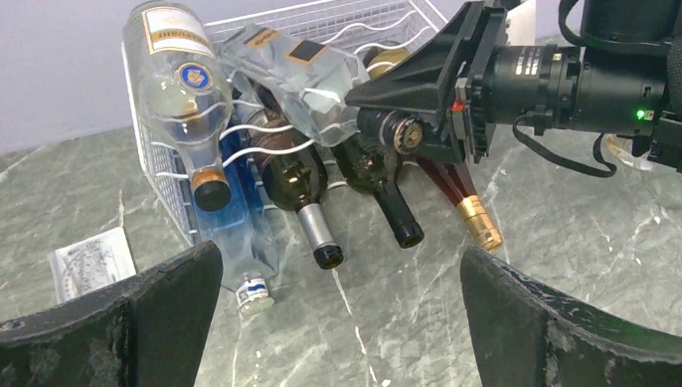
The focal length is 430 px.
camera-nearest of pixel 538,21 and pixel 84,123	pixel 84,123
the wine rack located at 375,9 camera distance	57.8 cm
pixel 147,95 or pixel 645,88 in front	pixel 645,88
pixel 322,74 observed depth	37.1 cm
camera depth of pixel 655,48	24.0 cm
viewer distance to pixel 261,136	50.4 cm
